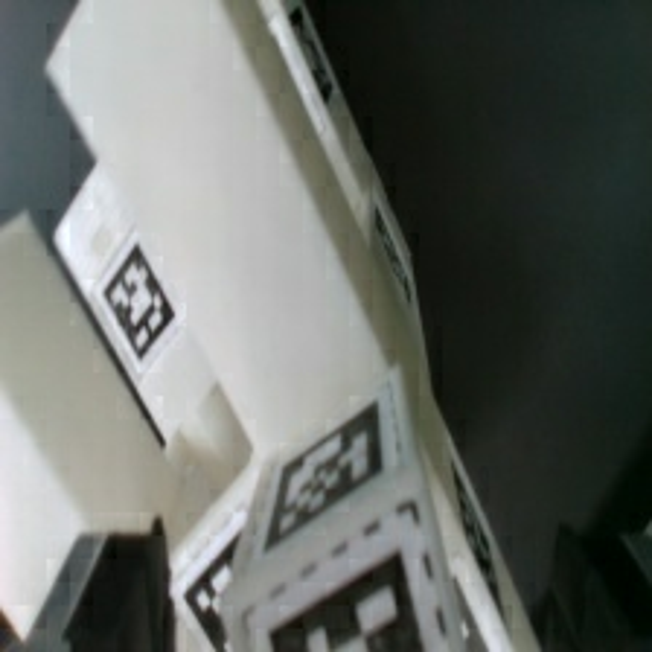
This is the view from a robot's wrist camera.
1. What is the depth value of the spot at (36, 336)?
approx. 10.7 centimeters
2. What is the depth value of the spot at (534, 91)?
approx. 17.6 centimeters
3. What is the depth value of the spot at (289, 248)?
approx. 8.7 centimeters
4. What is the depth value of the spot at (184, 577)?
approx. 10.8 centimeters
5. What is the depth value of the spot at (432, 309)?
approx. 19.5 centimeters
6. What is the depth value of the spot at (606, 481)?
approx. 20.8 centimeters
